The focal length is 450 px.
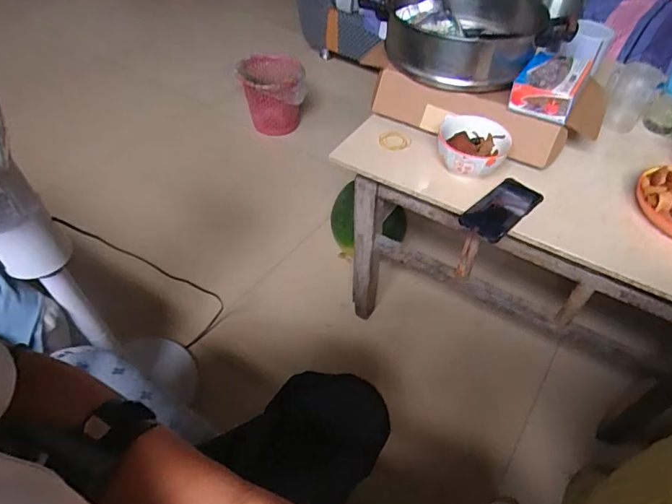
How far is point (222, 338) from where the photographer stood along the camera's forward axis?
1.215 m

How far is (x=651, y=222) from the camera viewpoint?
72.6 centimetres

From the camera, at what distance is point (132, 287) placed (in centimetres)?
124.5

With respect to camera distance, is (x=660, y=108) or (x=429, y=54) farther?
(x=660, y=108)

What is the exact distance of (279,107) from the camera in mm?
1709

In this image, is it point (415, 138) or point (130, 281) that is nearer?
point (415, 138)

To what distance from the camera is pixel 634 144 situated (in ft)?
2.992

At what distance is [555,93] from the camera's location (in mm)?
764

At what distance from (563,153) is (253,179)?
46.96 inches

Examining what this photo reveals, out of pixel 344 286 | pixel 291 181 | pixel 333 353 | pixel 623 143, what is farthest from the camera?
pixel 291 181

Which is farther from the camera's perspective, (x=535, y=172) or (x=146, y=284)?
(x=146, y=284)

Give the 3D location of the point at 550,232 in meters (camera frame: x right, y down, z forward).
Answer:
(0.364, -0.032, 0.730)

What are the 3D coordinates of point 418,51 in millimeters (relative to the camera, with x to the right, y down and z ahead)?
(157, -376, 843)

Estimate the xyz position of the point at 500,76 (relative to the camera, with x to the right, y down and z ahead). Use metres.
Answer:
(0.317, -0.335, 0.843)

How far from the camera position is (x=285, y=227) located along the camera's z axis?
1.582 meters

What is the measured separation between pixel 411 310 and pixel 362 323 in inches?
5.52

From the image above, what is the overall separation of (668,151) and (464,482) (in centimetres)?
84.8

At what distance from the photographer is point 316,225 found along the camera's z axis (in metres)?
1.491

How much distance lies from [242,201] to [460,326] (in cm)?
101.5

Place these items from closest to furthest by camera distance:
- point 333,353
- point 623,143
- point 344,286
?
point 623,143 < point 333,353 < point 344,286

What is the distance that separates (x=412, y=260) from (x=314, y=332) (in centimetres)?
41.1

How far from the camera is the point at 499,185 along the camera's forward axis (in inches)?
31.38

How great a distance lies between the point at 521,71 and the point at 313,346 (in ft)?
2.663
